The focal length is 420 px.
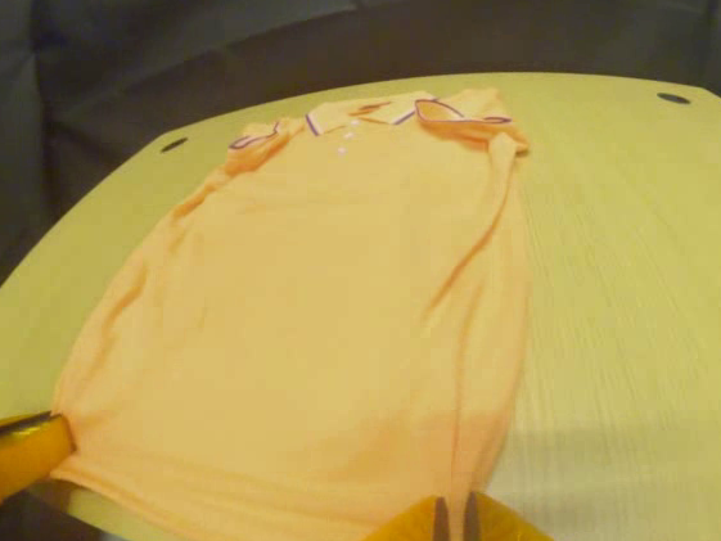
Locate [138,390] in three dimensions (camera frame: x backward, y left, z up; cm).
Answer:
(-22.4, 14.6, -7.7)

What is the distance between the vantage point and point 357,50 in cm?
67.6

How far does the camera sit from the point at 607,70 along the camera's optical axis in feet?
1.878

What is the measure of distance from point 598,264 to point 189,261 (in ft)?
0.988

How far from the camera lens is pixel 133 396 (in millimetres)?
221

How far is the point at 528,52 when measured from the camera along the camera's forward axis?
601 millimetres

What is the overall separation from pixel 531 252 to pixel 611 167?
158 mm

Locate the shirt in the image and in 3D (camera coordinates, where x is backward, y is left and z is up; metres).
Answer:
[324, 330], at (-0.226, 0.020, -0.037)

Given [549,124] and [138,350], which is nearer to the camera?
[138,350]

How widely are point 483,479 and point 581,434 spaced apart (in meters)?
0.048

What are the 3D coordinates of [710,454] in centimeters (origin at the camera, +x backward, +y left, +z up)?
(-11.0, -14.7, -8.6)

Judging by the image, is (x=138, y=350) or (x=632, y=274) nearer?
(x=632, y=274)

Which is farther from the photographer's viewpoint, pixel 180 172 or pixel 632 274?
pixel 180 172

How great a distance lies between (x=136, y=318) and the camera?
10.99 inches

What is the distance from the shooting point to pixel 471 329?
0.202 metres

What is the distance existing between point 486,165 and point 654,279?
18.8 centimetres

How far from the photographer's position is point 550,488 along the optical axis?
0.127 metres

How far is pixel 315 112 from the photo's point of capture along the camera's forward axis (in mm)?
548
